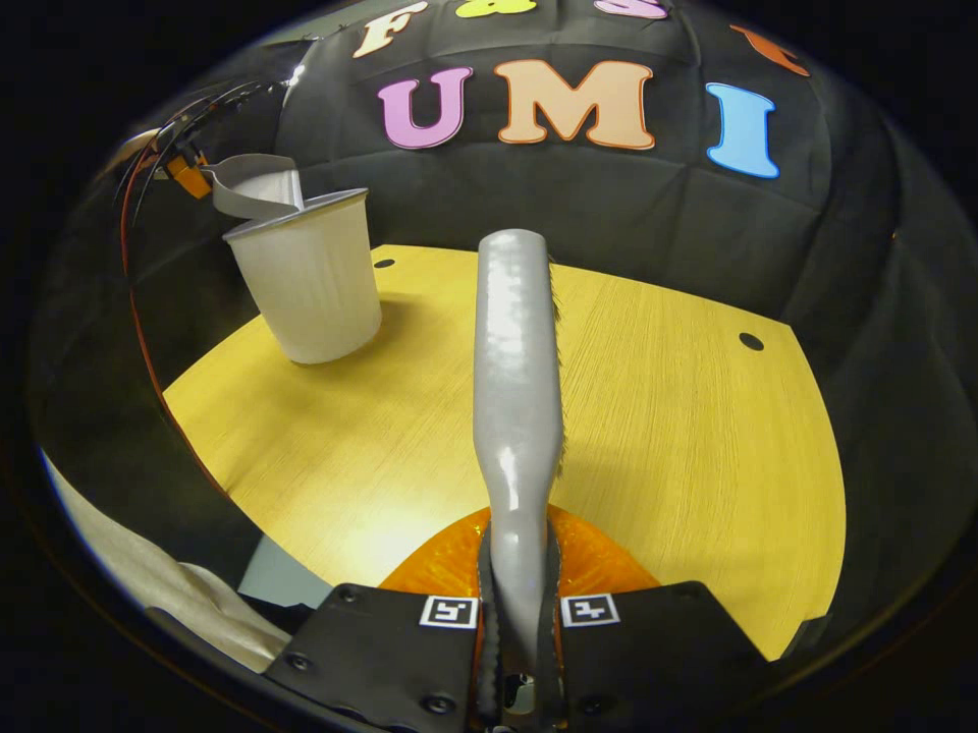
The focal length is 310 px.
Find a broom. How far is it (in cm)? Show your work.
Location: (517, 378)
Endpoints: (475, 447), (561, 447)
Span in the image = 561 - 475 = 86 px
Physical span ≈ 3.1 cm
Depth = focal length · physical span / span in the image = 310 · 3.1 / 86 = 11.2 cm
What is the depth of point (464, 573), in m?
0.083
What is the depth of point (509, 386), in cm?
11.2
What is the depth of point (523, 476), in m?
0.103
